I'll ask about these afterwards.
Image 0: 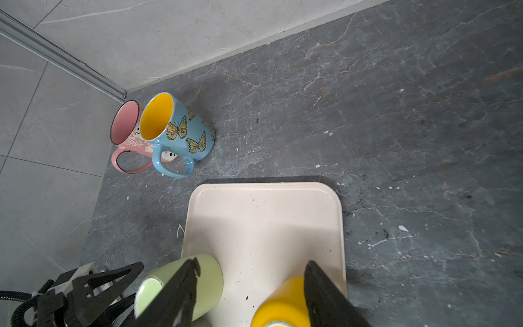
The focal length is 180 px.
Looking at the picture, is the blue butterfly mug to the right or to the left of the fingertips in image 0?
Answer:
left
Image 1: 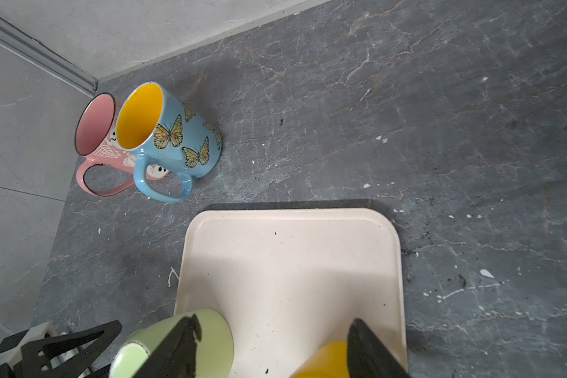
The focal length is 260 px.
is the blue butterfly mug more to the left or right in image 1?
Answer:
left
